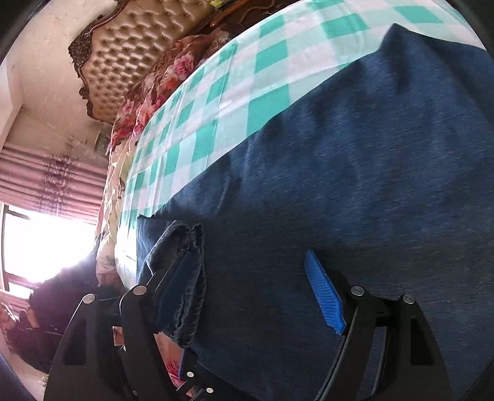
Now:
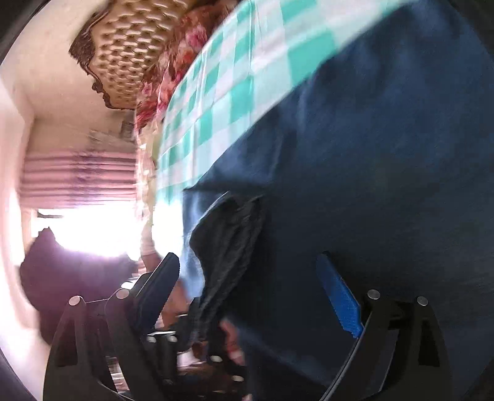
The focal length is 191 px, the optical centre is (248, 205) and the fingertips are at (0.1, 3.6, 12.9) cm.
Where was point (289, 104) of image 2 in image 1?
[239, 153]
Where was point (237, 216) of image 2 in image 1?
[188, 240]
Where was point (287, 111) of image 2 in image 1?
[236, 159]
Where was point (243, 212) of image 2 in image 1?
[192, 238]
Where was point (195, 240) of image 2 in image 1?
[154, 260]
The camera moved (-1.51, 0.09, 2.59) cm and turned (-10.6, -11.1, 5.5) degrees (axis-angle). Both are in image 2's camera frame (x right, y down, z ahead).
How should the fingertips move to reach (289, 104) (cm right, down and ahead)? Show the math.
In image 1: (239, 153)
Lens distortion: too large to triangulate
Estimated depth ≈ 13.6 cm
Right of the camera ≈ 3.3 cm
Down from the camera ≈ -8.2 cm
Offset = (right, down, depth) − fingertips = (3.3, -8.2, 13.6) − (0.1, 3.6, 12.9) = (3.2, -11.8, 0.7) cm
Between the fingers? no
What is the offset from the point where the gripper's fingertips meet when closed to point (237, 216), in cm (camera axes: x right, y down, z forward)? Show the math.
In image 1: (188, 240)
Lens distortion: too large to triangulate
Estimated depth ≈ 16.5 cm
Right of the camera = (x − centre x) × depth ÷ focal length = (237 − 248) × 16.5 ÷ 191 = -1.0 cm
Down from the camera = (y − centre y) × depth ÷ focal length = (216 − 205) × 16.5 ÷ 191 = 1.0 cm
Offset = (right, down, depth) − fingertips = (-1.0, 1.0, 16.5) − (0.1, 3.6, 12.9) = (-1.1, -2.6, 3.6) cm
Between the fingers? no
